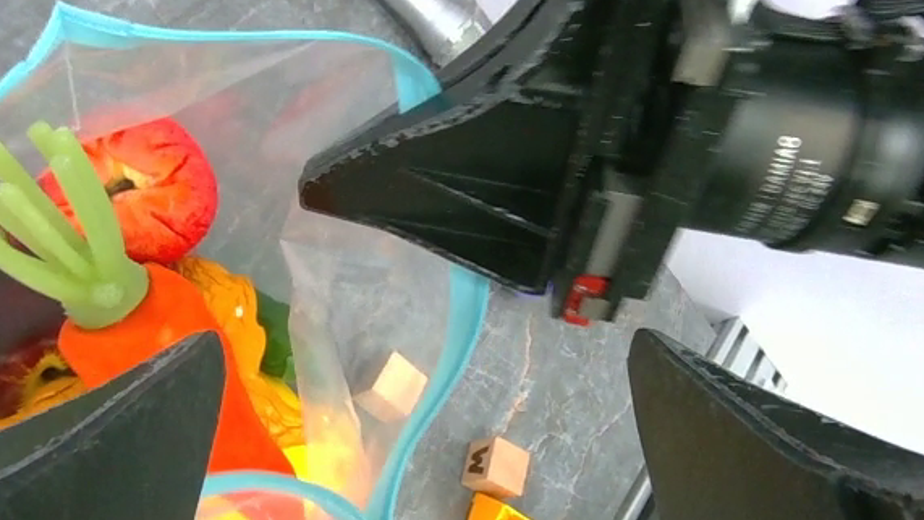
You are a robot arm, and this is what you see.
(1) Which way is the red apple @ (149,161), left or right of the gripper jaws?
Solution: That's left.
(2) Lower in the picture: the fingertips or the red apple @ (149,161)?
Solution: In the picture, the fingertips appear lower than the red apple @ (149,161).
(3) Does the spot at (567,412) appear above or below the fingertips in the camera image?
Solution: In the camera image, the spot at (567,412) is below the fingertips.
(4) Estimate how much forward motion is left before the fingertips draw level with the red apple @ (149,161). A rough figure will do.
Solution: Approx. 12 cm.
